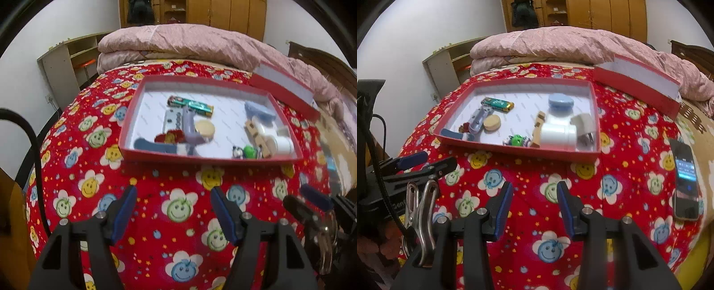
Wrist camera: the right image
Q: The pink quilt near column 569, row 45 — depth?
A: 50.2 cm.
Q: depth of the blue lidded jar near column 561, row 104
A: 18.8 cm.
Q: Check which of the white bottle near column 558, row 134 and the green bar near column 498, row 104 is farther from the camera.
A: The green bar.
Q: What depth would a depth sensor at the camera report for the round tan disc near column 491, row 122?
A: 22.2 cm.
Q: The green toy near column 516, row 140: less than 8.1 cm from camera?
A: Nope.
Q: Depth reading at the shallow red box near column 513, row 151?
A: 17.8 cm.
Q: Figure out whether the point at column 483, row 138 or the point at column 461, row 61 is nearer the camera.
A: The point at column 483, row 138.
